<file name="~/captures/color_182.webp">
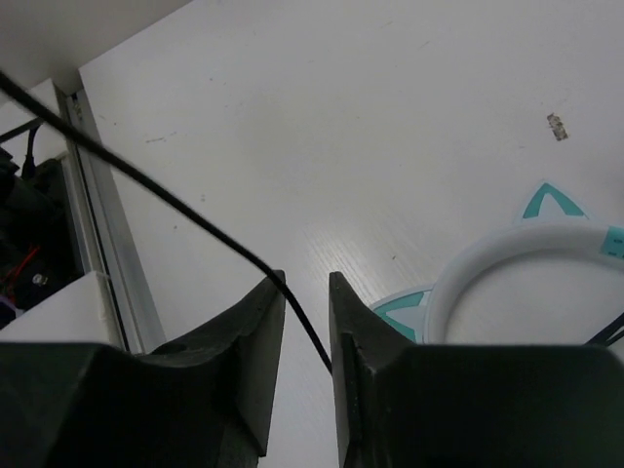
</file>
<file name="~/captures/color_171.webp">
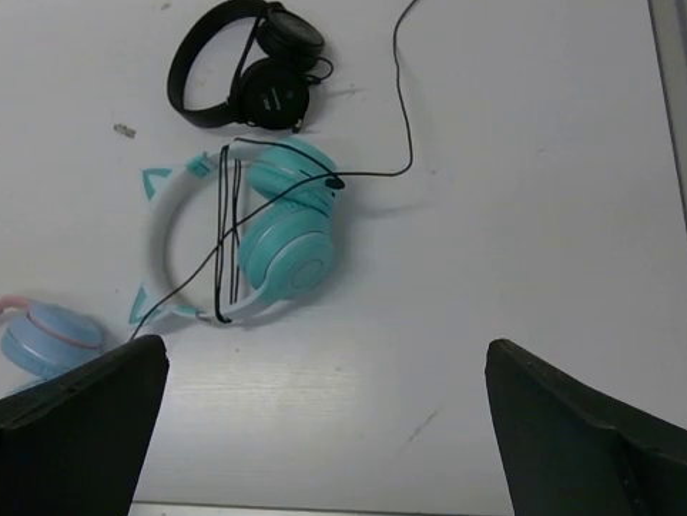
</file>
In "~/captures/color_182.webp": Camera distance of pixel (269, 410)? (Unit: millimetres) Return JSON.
{"estimate_mm": 117}

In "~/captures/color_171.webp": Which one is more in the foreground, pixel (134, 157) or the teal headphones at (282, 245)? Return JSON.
{"estimate": "teal headphones at (282, 245)"}

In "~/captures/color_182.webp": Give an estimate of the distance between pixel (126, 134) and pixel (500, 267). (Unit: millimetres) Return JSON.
{"estimate_mm": 452}

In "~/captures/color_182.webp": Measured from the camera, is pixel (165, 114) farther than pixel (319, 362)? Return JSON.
{"estimate": true}

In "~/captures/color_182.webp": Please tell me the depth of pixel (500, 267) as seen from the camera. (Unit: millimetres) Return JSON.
{"estimate_mm": 278}

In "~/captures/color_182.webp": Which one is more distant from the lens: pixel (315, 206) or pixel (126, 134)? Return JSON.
{"estimate": "pixel (126, 134)"}

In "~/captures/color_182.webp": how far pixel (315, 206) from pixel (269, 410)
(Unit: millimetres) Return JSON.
{"estimate_mm": 248}

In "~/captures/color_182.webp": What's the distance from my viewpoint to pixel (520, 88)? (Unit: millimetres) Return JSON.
{"estimate_mm": 360}

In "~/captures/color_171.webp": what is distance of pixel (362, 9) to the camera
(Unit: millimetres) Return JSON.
{"estimate_mm": 611}

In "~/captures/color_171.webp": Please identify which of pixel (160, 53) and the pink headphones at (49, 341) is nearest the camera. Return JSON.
{"estimate": "pink headphones at (49, 341)"}

